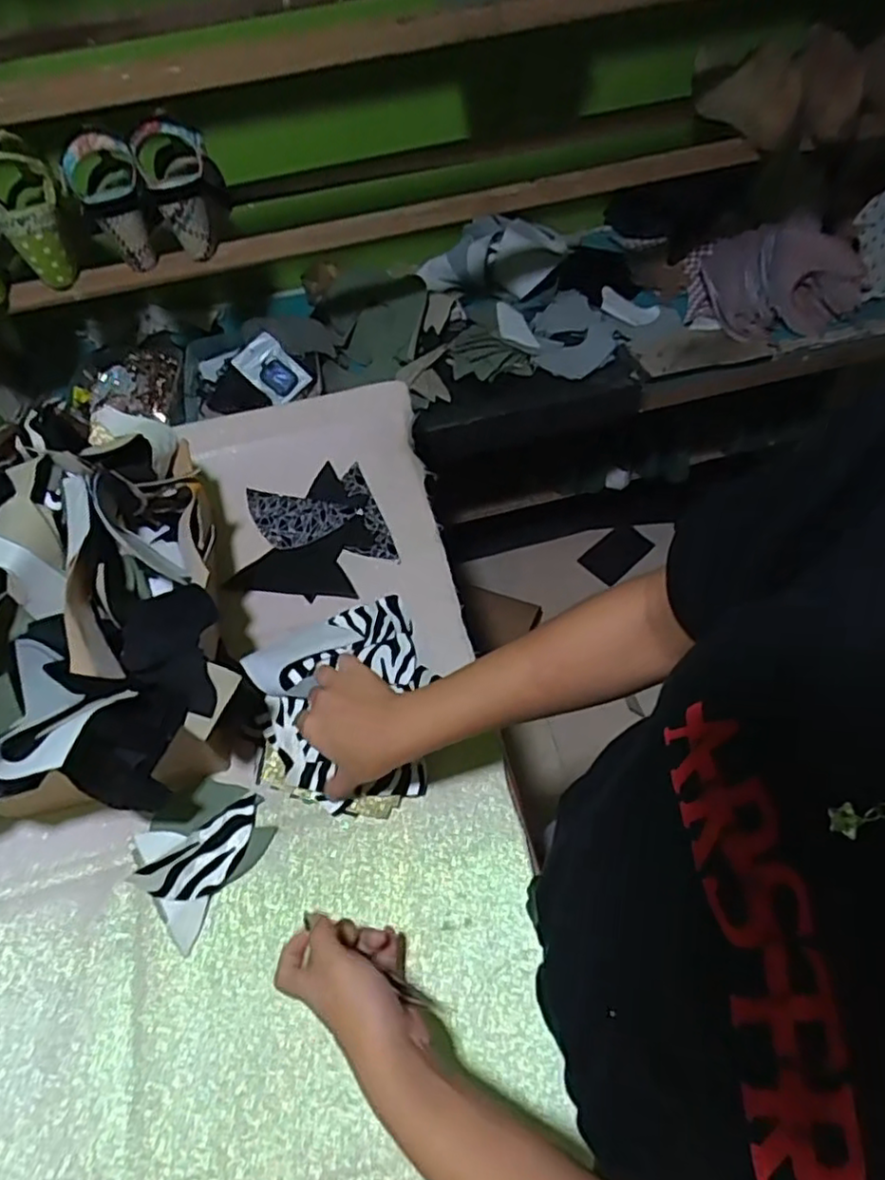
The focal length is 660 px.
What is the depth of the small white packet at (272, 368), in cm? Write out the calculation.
Edges: (246, 344), (297, 397)
True size across the line of sight ≈ 10.7 cm
Size in the image = √((297 − 246)² + (397 − 344)²) = 74 px
Depth = focal length × true size ÷ size in the image = 660 × 10.7 ÷ 74 = 95.4 cm
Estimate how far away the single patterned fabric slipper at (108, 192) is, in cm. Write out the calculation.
Edges: (93, 130), (134, 270)
True size across the line of sight ≈ 16.8 cm
Size in the image = √((134 − 93)² + (270 − 130)²) = 146 px
Depth = focal length × true size ÷ size in the image = 660 × 16.8 ÷ 146 = 75.9 cm
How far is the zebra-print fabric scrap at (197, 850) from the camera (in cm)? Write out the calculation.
Edges: (140, 887), (259, 798)
True size across the line of sight ≈ 12.4 cm
Size in the image = √((259 − 140)² + (887 − 798)²) = 149 px
Depth = focal length × true size ÷ size in the image = 660 × 12.4 ÷ 149 = 54.9 cm
